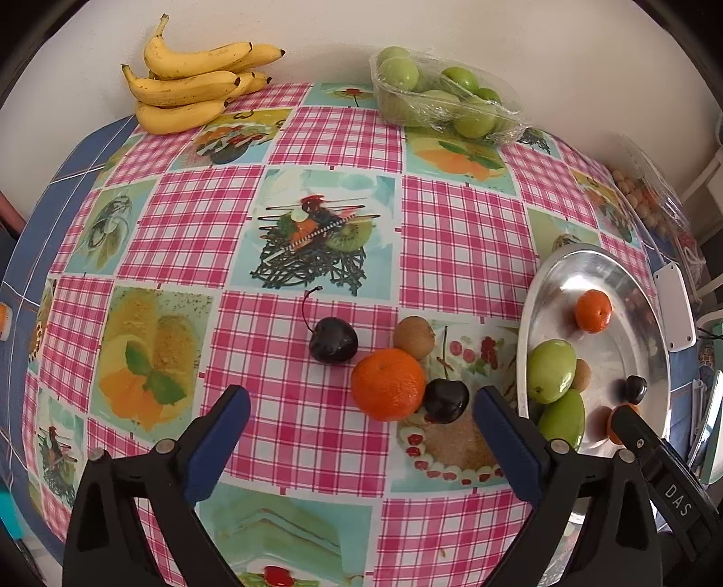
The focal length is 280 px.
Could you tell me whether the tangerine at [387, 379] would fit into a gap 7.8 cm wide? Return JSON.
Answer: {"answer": true}
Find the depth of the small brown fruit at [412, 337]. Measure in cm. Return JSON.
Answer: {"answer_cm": 16}
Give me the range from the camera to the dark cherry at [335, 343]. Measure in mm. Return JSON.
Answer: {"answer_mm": 155}
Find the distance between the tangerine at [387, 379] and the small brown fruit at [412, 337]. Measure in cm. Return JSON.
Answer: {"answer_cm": 3}
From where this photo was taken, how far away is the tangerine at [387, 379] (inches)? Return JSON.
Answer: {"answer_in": 5}
